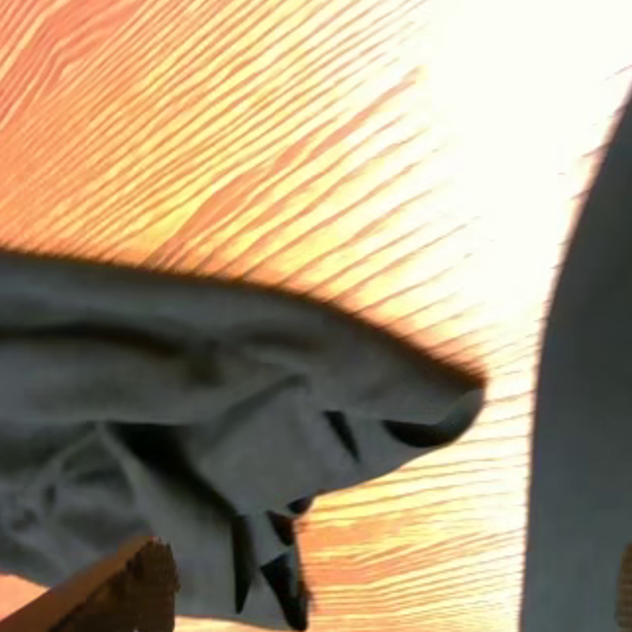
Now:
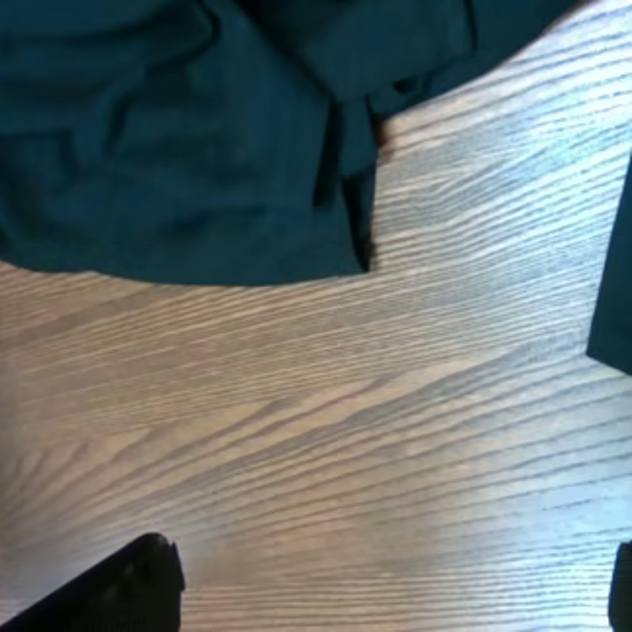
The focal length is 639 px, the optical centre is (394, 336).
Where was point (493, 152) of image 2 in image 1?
[398, 537]
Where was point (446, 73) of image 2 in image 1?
[339, 476]
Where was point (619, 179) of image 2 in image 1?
[519, 573]
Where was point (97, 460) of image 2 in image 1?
out of view
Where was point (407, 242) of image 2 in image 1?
[338, 594]
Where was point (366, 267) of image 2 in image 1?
[302, 619]
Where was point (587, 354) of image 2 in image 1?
out of view
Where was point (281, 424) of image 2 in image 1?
out of view
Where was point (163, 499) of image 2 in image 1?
out of view
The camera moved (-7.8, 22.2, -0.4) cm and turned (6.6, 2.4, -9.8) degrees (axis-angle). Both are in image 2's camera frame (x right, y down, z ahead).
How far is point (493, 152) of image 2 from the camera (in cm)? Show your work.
In image 1: (398, 537)
Lens distortion: small
Corrected for the turn = (398, 537) rotated by (-6.6, -2.4, 9.8) degrees = (329, 617)
Shift in y = 617 - 152 = 465 px
Pixels from centre = 617 - 336 = 281 px
Depth = (focal length * move down - pixels from centre * move ahead) / shift = (639 * 22.2 - 281 * (-0.4)) / 465 = (14185.8 - (-112.4)) / 465 = 14298.2 / 465 = 30.7 cm
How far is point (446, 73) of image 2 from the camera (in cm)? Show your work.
In image 1: (339, 476)
Lens distortion: small
Corrected for the turn = (339, 476) rotated by (-6.6, -2.4, 9.8) degrees = (279, 542)
Shift in y = 542 - 73 = 469 px
Pixels from centre = 542 - 336 = 206 px
Depth = (focal length * move down - pixels from centre * move ahead) / shift = (639 * 22.2 - 206 * (-0.4)) / 469 = (14185.8 - (-82.4)) / 469 = 14268.2 / 469 = 30.4 cm
